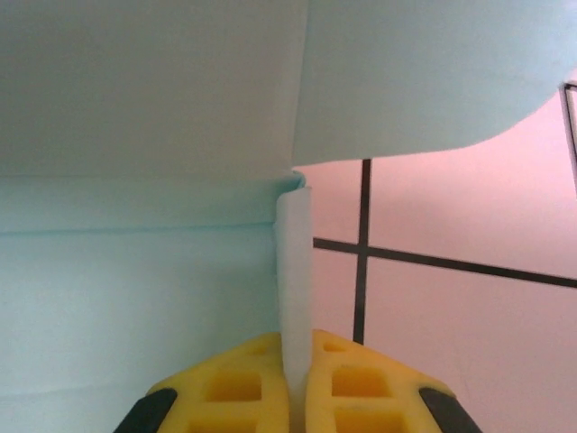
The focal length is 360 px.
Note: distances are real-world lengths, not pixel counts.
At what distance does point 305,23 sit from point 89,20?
0.267 feet

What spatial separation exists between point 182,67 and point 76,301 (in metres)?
0.089

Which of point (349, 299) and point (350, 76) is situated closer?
point (349, 299)

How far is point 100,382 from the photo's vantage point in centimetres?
9.9

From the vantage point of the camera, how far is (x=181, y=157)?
12.3cm

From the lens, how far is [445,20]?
16.0cm

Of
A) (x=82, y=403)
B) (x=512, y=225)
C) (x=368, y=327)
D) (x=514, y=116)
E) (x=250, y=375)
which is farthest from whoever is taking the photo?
(x=514, y=116)

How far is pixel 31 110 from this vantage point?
11.8cm

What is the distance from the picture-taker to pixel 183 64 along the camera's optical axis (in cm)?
13.2

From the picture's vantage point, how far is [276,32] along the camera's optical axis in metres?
0.142

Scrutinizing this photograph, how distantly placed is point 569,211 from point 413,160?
72mm

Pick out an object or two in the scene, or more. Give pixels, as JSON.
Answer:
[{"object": "paper box", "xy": [293, 271]}]

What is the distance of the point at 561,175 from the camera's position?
0.153m

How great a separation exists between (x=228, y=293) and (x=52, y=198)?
0.060 meters

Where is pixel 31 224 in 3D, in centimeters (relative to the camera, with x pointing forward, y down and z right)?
(10.6, 0.1, -7.8)

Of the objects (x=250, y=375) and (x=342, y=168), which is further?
(x=342, y=168)

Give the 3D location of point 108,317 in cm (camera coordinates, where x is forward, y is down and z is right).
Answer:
(10.4, 2.9, -5.3)

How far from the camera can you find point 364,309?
119 mm
